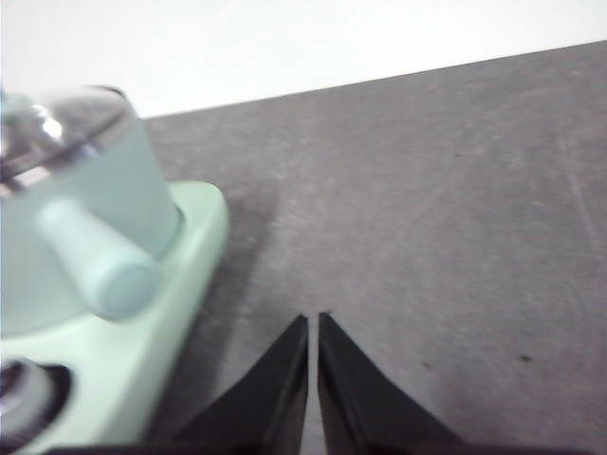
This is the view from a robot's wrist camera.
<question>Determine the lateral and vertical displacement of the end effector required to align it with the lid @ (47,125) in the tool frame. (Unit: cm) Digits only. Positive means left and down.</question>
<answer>+15.5, -3.6</answer>
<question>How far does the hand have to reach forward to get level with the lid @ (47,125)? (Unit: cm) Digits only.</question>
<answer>15.3</answer>
